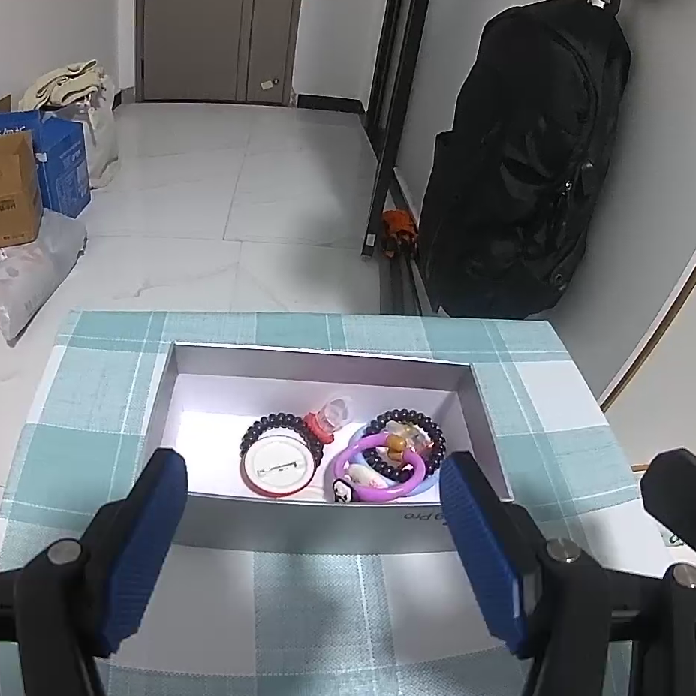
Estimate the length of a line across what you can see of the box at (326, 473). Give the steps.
Real size ≈ 11.3 cm
Endpoints: (322, 553), (334, 353)
Apparent size = √((334 - 322)² + (553 - 353)²) = 200 px
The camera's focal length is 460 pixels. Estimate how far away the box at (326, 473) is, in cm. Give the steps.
Distance from the camera = focal length · real size / apparent size = 460 · 11.3 / 200 = 26.0 cm
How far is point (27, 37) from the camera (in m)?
1.052
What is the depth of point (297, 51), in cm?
204.0
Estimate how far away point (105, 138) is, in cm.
132.1
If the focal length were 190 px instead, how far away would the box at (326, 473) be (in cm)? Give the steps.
Distance from the camera = focal length · real size / apparent size = 190 · 11.3 / 200 = 10.7 cm
